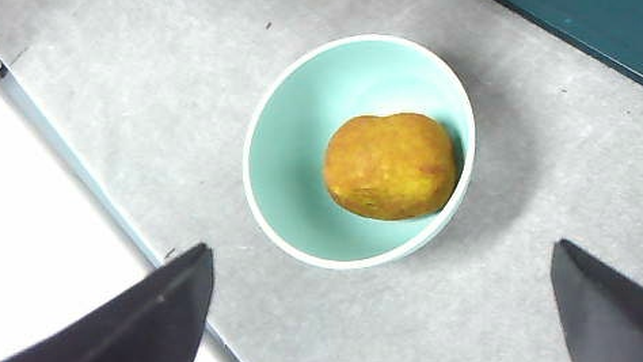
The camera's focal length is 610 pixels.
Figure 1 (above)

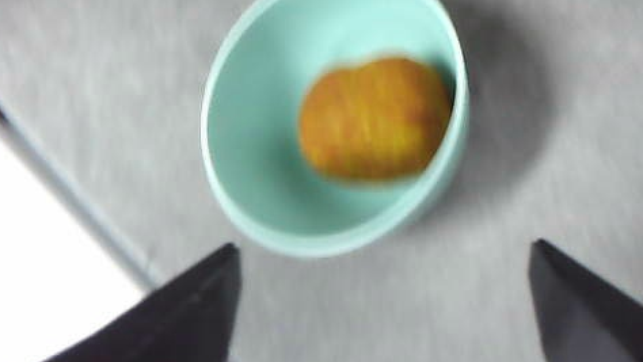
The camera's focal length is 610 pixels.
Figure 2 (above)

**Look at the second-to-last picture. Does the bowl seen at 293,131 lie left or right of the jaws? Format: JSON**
{"answer": "left"}

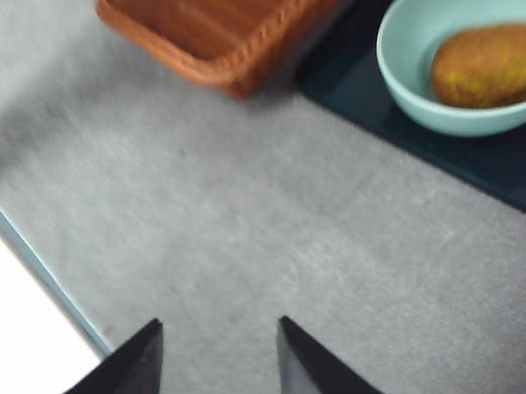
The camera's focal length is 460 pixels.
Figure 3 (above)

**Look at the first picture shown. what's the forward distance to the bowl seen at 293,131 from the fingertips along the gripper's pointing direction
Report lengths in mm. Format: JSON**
{"answer_mm": 212}

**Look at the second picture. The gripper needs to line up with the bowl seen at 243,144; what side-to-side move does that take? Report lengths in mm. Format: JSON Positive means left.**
{"left_mm": 65}

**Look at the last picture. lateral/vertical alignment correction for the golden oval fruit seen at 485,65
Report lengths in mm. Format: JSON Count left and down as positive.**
{"left_mm": -164, "down_mm": -61}

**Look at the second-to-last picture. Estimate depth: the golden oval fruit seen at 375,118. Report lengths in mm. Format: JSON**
{"answer_mm": 244}

